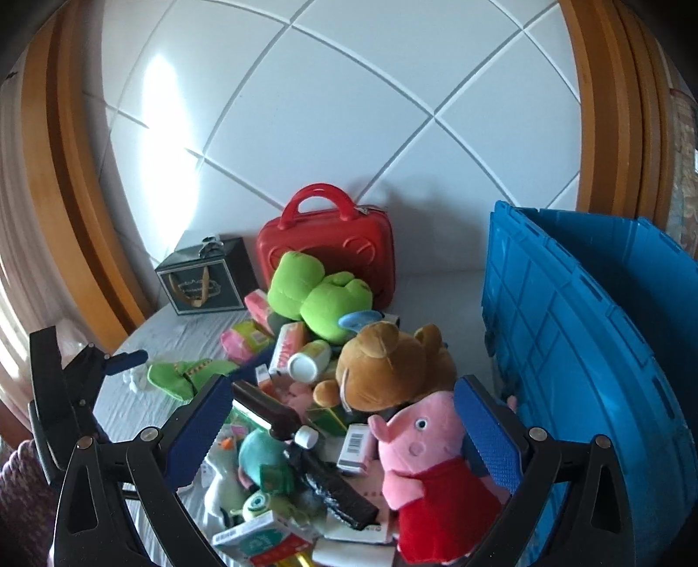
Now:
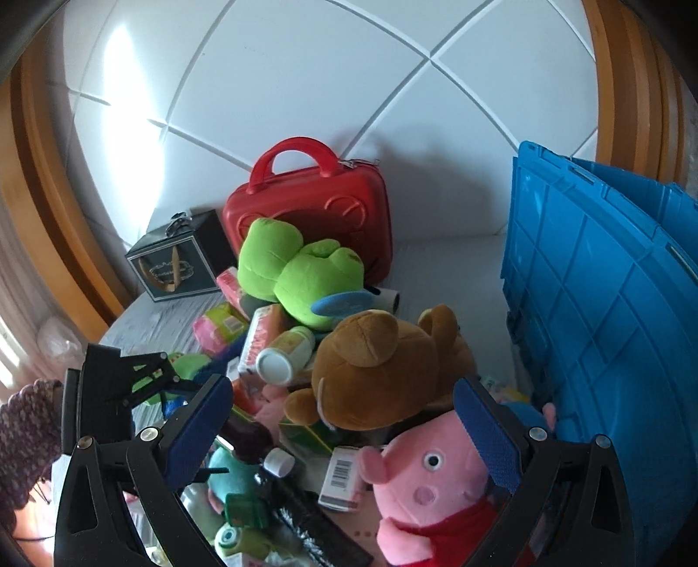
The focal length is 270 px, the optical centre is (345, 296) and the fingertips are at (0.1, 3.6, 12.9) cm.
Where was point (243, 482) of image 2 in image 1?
[273, 456]
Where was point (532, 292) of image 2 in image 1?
[500, 315]
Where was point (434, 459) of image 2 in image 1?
[422, 422]
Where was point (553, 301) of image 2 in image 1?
[512, 320]
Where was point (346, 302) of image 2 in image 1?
[363, 317]
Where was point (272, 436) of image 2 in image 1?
[301, 419]
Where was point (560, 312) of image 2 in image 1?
[516, 328]
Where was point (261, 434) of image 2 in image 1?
[293, 416]
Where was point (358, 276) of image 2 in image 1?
[368, 302]
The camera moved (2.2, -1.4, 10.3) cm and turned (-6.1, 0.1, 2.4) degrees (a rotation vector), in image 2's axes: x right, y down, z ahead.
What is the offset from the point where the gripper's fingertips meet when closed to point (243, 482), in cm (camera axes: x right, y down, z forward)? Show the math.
Same point in image 1: (273, 456)
Lens distortion: too large to triangulate
Depth by eye ≈ 21.9 cm
Right of the camera ≈ -10.7 cm
Down from the camera ≈ 19.5 cm
From the fingertips = (right, down, depth) - fingertips = (-10.7, 19.5, 21.9) - (0.1, 3.6, 12.9) = (-10.8, 15.9, 9.0) cm
Would the fingertips close on that exact spot? no
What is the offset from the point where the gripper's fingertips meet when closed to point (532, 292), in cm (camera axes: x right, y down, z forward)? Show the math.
Same point in image 1: (500, 315)
Lens distortion: too large to triangulate
Depth by eye ≈ 23.7 cm
Right of the camera ≈ 19.9 cm
Down from the camera ≈ -0.5 cm
From the fingertips = (right, down, depth) - fingertips = (19.9, -0.5, 23.7) - (0.1, 3.6, 12.9) = (19.8, -4.1, 10.8) cm
Would the fingertips close on that exact spot? no
